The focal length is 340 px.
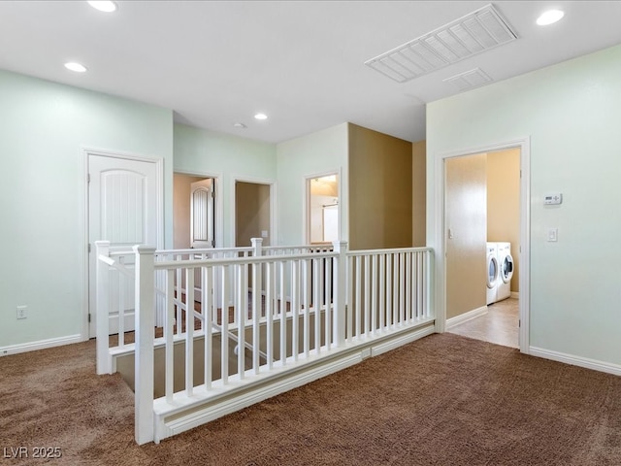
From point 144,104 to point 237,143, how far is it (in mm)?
1625

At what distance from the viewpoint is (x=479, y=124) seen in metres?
3.39

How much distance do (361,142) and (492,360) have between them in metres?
3.16

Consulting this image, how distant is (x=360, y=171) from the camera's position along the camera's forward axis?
4754mm

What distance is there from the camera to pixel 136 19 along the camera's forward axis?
2.30 metres

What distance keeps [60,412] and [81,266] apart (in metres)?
1.73

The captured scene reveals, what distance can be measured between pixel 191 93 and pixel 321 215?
3799 mm

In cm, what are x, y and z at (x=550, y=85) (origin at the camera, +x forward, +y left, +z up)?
(295, -211, 129)

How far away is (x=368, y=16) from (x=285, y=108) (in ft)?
6.19

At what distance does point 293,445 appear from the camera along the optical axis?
1.77 metres

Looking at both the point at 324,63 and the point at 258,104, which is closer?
the point at 324,63

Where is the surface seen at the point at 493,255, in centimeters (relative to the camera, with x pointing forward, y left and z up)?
(499, -272, -34)

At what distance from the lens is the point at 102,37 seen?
8.23ft

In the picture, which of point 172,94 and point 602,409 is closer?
point 602,409

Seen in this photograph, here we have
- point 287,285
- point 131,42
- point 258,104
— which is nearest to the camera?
point 131,42

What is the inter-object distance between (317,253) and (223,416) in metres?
1.29

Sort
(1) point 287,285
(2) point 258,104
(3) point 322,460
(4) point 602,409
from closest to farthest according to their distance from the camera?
(3) point 322,460, (4) point 602,409, (2) point 258,104, (1) point 287,285

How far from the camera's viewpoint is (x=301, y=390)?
239 cm

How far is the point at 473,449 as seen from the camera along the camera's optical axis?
5.69 feet

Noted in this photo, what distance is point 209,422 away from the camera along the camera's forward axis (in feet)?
6.47

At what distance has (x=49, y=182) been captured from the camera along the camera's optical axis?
3250 millimetres

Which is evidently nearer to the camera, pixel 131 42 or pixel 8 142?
pixel 131 42

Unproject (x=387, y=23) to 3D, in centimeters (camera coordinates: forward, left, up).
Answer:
(236, -54, 147)
